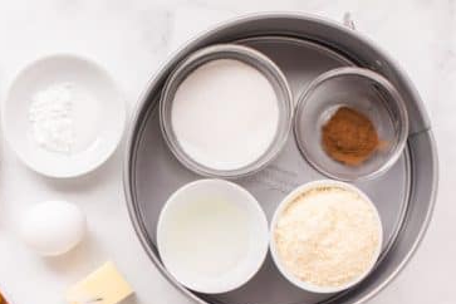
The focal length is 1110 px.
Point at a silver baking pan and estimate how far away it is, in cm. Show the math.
Location: (289, 168)
Edges: (181, 50), (392, 279)
Size in the image = √((392 − 181)² + (279 − 50)²) = 311 px
Real size ≈ 24.4 cm
Distance = focal length × real size / size in the image = 1110 × 24.4 / 311 = 87.1 cm
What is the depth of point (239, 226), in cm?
85.4
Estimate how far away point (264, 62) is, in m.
0.852
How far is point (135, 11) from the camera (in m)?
0.894
